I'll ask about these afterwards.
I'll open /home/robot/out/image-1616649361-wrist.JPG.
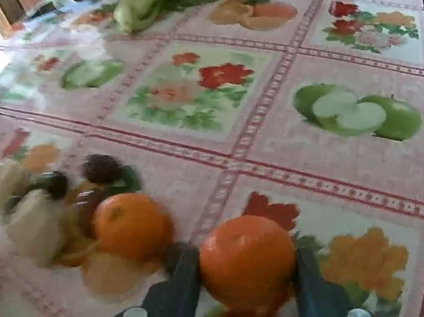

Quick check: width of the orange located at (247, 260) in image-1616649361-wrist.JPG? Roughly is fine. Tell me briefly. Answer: About 32 millimeters, judging by the image.
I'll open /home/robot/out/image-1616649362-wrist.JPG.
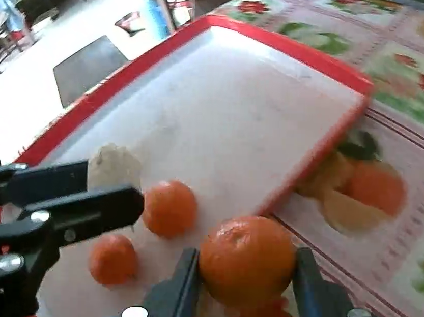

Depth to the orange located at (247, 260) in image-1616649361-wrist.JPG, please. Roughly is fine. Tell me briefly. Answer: Around 98 millimeters.
